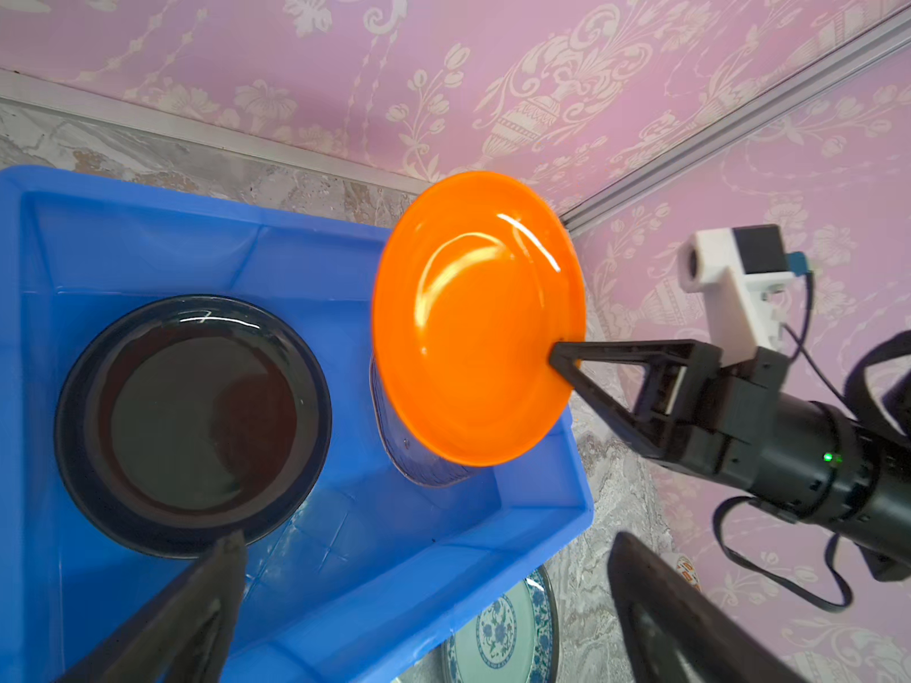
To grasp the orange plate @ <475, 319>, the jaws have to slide right.
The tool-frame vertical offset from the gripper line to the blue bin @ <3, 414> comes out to 0.5 cm up.
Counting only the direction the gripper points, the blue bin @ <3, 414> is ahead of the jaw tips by 4.8 cm.
